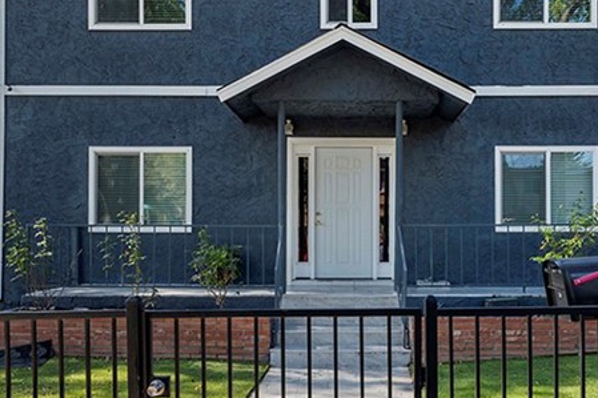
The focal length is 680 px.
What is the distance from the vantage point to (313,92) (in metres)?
9.10

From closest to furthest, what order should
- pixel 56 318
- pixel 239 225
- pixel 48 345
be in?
pixel 56 318 → pixel 48 345 → pixel 239 225

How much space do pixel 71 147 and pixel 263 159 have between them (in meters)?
2.91

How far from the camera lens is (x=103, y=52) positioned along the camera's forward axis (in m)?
10.8

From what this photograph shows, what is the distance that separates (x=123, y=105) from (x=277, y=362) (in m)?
4.86

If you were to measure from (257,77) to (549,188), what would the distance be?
184 inches

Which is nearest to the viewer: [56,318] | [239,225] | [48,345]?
[56,318]

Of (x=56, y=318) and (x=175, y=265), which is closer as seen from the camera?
(x=56, y=318)

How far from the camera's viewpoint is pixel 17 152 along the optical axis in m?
10.8

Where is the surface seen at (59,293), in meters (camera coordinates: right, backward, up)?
(-3.27, -9.88, -1.30)

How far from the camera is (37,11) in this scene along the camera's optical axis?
427 inches

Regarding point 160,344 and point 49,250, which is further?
point 49,250

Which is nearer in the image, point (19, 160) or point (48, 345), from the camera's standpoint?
point (48, 345)

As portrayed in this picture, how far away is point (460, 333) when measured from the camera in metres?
8.57

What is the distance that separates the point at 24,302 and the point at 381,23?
6623mm

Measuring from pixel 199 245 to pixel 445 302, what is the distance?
3.75m

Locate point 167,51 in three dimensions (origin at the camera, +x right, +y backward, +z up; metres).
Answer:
(-1.98, -10.68, 2.28)

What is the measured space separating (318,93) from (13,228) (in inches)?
201

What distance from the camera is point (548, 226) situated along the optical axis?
985 centimetres

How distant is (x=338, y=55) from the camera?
902cm

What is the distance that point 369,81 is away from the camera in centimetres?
897

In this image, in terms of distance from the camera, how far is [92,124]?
35.2ft

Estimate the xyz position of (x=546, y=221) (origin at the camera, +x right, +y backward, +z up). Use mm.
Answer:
(3765, -9972, -340)
